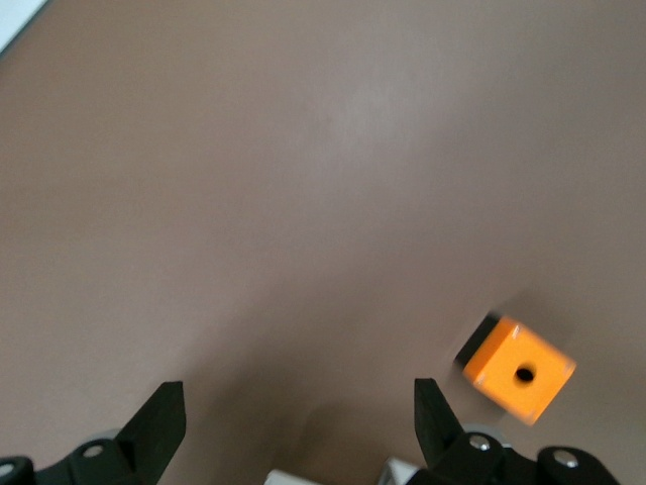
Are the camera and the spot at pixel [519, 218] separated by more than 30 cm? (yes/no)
Yes.

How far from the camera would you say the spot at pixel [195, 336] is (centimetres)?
44.8 cm, roughly.

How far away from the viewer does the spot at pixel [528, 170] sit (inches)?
Approximately 17.3 in.

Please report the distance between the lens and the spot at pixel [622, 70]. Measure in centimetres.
Around 43.4 cm.

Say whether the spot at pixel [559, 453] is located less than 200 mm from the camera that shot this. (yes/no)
Yes.

